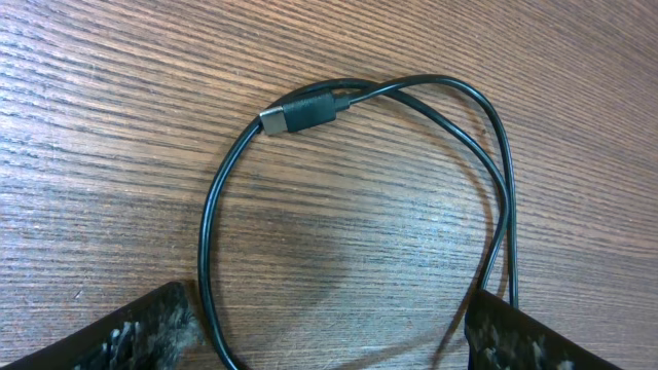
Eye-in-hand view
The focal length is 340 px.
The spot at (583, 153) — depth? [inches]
Around 6.7 inches
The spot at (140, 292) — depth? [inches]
Around 3.7 inches
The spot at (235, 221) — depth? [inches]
Around 4.1 inches
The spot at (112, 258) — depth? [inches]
Around 3.6 inches
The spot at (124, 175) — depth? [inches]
Around 3.6 inches
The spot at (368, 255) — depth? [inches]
Around 4.9 inches
